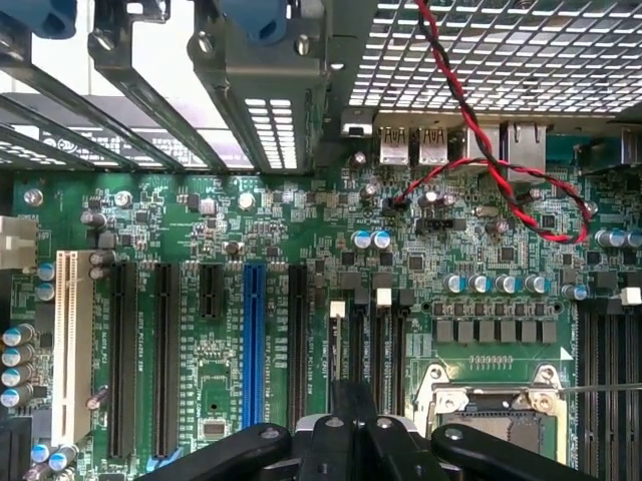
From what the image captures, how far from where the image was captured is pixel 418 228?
0.625 ft

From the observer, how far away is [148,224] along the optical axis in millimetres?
190

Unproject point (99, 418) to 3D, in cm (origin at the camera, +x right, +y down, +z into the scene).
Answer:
(-10.5, 8.3, 18.7)

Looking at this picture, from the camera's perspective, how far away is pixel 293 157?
6.25 inches

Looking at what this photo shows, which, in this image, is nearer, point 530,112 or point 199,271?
point 530,112

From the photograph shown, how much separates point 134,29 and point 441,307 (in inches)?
6.59

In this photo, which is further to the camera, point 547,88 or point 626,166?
point 626,166

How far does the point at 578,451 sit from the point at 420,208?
145 millimetres

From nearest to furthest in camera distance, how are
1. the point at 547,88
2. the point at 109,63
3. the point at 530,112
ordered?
1. the point at 109,63
2. the point at 547,88
3. the point at 530,112

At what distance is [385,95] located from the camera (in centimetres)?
14.6

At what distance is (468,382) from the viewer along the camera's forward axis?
19.5 cm

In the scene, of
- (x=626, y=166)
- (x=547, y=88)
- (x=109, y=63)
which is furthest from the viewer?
(x=626, y=166)

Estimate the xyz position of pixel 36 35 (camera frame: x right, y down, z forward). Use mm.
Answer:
(-56, -41, 77)

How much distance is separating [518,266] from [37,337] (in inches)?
9.28

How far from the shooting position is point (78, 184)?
0.618 ft

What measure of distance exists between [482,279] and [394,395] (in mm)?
70

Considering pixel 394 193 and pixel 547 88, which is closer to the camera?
pixel 547 88

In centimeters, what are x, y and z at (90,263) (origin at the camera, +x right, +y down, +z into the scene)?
(-10.5, 0.8, 18.0)

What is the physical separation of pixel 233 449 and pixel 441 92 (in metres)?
0.131

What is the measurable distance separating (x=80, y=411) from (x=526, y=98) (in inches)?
9.00

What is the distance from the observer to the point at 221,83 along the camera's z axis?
0.090 metres

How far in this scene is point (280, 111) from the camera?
4.19 inches

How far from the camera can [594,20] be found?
0.321 ft
